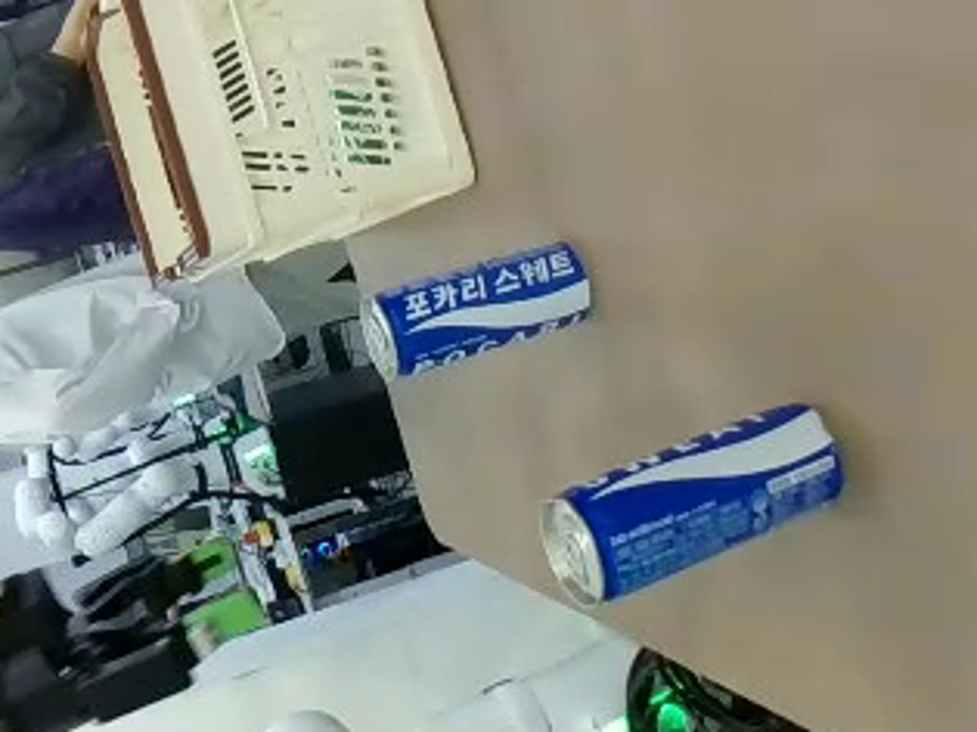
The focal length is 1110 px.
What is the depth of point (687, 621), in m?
0.675
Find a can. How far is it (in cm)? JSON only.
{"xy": [628, 528], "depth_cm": 45.3}
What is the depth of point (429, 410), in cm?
105.4
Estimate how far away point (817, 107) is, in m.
0.412
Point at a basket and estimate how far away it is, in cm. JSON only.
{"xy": [268, 69], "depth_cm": 71.0}
